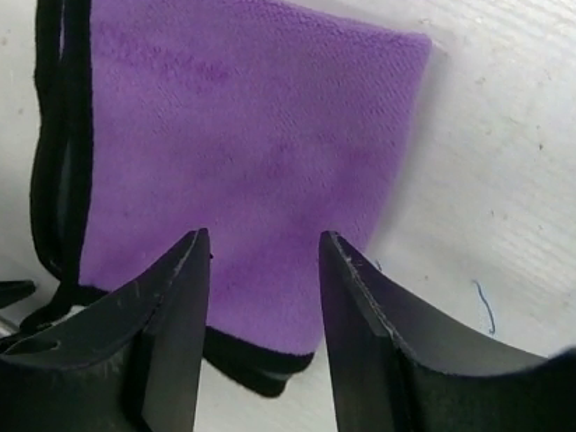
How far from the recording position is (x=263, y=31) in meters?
0.189

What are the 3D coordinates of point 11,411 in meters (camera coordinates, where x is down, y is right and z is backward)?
(0.016, -0.022, -0.045)

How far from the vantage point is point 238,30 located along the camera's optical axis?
19.2 centimetres

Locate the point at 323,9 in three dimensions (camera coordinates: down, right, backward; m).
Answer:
(-0.078, 0.013, -0.202)

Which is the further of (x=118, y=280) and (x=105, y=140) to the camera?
(x=118, y=280)

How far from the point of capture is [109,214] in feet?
0.762

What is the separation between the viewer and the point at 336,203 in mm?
212

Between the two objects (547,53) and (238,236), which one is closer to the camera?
(547,53)

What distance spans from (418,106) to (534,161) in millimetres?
46

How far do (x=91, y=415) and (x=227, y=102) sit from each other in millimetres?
164

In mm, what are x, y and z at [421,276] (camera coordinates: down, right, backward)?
(24, 54, -226)

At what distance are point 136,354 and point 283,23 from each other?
14.2 cm

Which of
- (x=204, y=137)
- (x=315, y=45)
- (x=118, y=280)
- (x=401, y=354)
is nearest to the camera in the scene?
(x=401, y=354)

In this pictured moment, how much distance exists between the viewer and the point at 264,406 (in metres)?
0.264

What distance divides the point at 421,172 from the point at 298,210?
50mm

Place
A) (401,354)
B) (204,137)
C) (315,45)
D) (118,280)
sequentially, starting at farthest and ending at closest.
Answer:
(118,280), (204,137), (315,45), (401,354)

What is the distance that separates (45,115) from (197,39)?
0.077m

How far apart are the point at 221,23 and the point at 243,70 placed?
0.019 metres

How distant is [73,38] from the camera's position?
0.659 feet

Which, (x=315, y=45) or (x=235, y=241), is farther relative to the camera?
(x=235, y=241)

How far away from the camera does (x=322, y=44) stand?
0.187m

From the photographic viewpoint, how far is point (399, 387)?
0.065 meters

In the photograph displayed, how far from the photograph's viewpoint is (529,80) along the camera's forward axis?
19.4 centimetres
